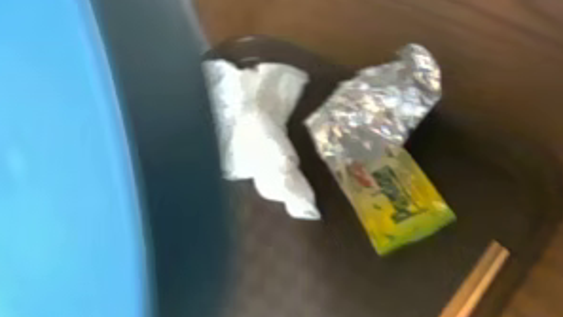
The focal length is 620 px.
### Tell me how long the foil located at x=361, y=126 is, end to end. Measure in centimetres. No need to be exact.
10

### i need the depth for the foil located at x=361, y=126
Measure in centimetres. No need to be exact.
44

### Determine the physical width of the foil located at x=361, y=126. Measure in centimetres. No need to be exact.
6

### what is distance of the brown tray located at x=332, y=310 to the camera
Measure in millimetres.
416

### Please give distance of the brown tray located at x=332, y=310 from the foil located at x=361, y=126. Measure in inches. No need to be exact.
5

